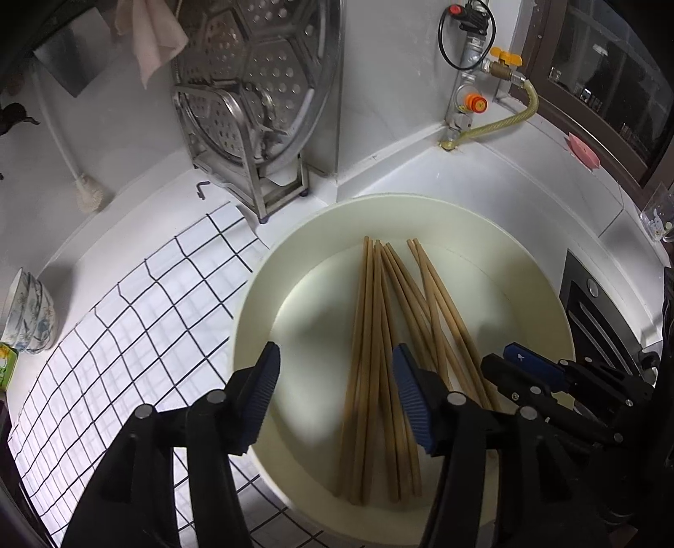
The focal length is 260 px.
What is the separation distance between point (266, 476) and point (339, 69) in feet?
1.037

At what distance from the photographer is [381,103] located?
10.08 inches

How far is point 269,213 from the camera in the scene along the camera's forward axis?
301mm

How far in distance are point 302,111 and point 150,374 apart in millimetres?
283

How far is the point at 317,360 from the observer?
0.674 feet

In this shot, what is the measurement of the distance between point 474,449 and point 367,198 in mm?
206

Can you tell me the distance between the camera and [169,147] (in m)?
0.318

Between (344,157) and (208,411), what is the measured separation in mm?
292

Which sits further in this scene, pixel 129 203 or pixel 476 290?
pixel 129 203

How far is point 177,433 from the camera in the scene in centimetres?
6.3

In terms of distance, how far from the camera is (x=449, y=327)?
0.726 ft

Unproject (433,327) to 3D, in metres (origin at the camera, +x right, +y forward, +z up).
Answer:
(0.087, 0.219, -0.040)

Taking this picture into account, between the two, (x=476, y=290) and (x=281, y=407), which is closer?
(x=281, y=407)

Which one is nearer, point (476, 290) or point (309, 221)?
point (309, 221)

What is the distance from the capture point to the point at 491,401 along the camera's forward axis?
0.602 ft

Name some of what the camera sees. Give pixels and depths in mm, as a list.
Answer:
- round cream basin [261, 295]: 188 mm
- wooden chopsticks [379, 358]: 204 mm
- steel rack [253, 127]: 203 mm
- black-gridded mat [127, 329]: 223 mm

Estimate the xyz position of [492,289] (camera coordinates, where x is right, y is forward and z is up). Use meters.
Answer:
(0.170, 0.244, -0.007)

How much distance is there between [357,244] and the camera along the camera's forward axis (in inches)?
10.06
